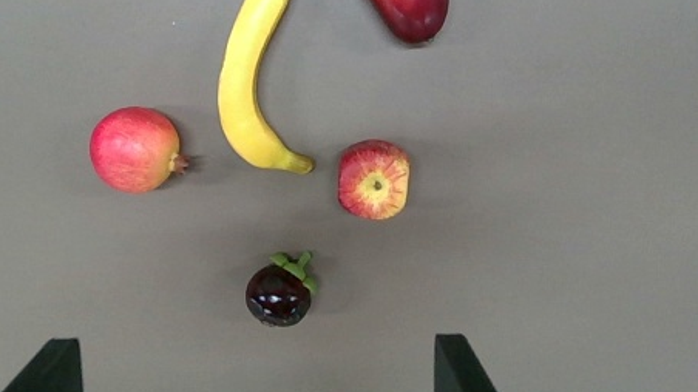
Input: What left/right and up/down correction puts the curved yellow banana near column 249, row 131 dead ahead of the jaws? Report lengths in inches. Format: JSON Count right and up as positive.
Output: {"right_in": -1.4, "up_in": 0.9}
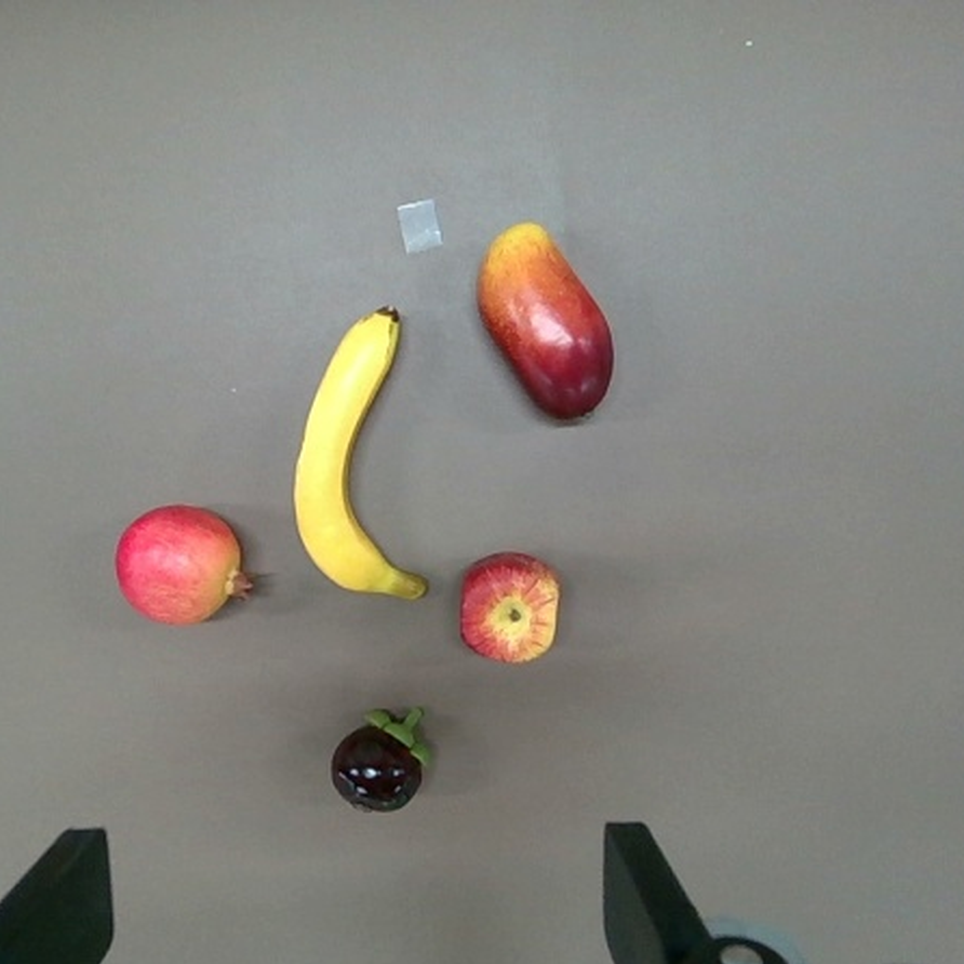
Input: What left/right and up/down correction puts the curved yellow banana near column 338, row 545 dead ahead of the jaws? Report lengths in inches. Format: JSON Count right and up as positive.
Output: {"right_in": -1.6, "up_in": 0.7}
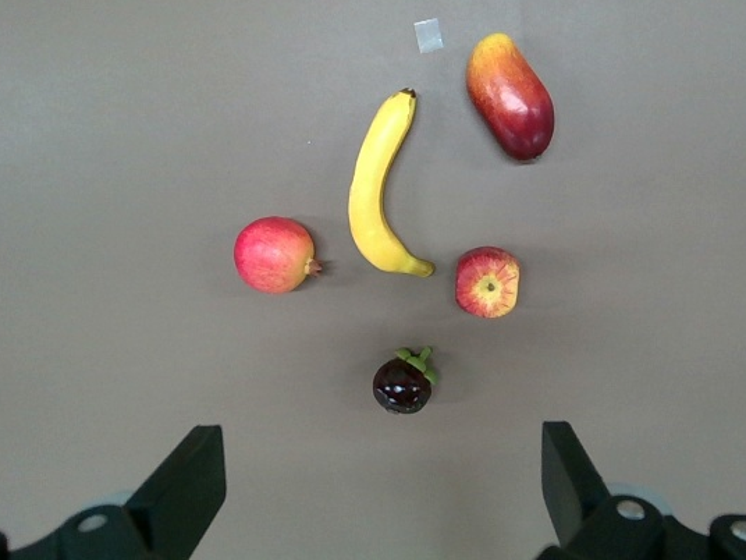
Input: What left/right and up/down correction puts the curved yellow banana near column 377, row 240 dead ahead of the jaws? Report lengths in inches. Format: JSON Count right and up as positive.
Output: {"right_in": -1.3, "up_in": 0.8}
